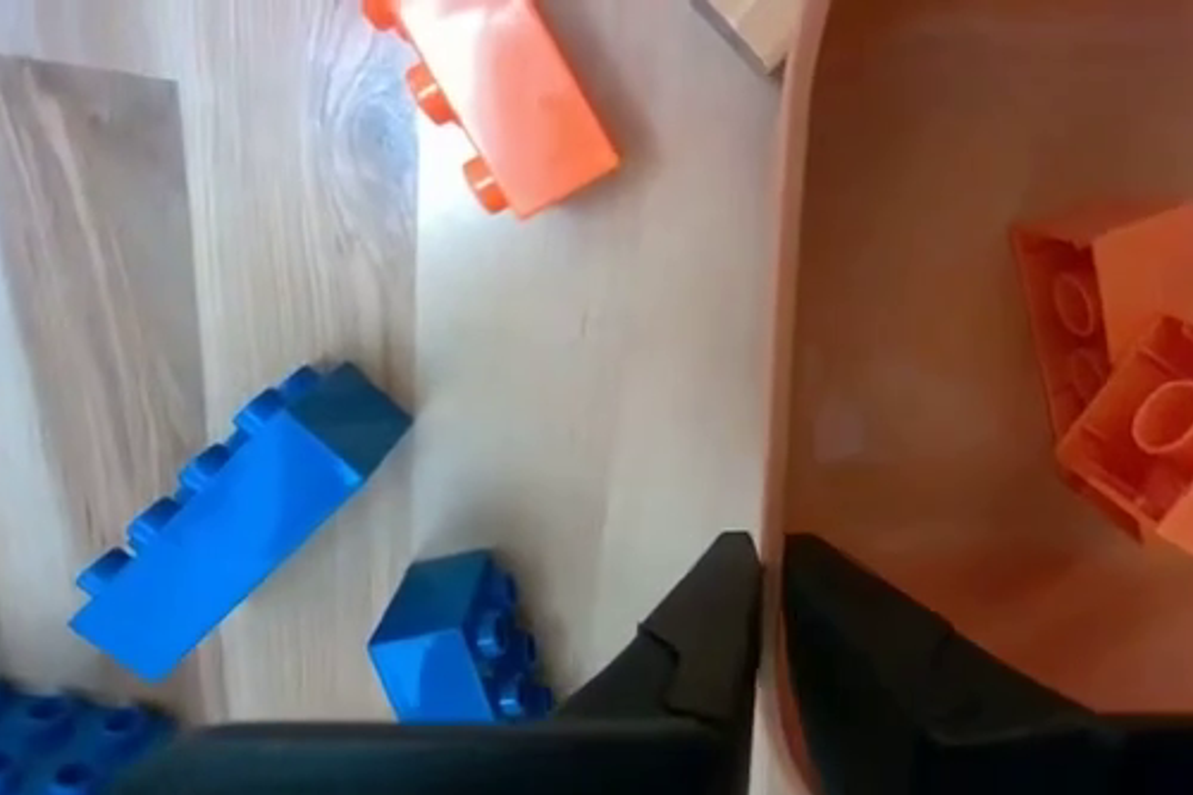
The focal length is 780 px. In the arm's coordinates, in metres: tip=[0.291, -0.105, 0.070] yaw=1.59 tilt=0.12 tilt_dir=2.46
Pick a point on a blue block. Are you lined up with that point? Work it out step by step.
Blue block: pixel (270, 481)
Going straight down, the gripper lands at: (716, 441)
Error right in the picture: about -0.085 m
Error up in the picture: about 0.004 m
Picture right, in the arm's axes = (cos(yaw), sin(yaw)) = (cos(1.59), sin(1.59)) = (-0.019, 1.000)
Picture up, in the arm's axes = (-sin(yaw), cos(yaw)) = (-1.000, -0.019)
Move = error right * picture right + error up * picture up = -0.085 * (-0.019, 1.000) + 0.004 * (-1.000, -0.019) = (-0.002, -0.085) m
Target = tip + move = (0.291, -0.105) + (-0.002, -0.085) = (0.289, -0.190) m
Length of the move = sqrt((-0.002)^2 + (-0.085)^2) = 0.085 m
Lined up (within 0.02 m)? 0.085 >= 0.02, so no
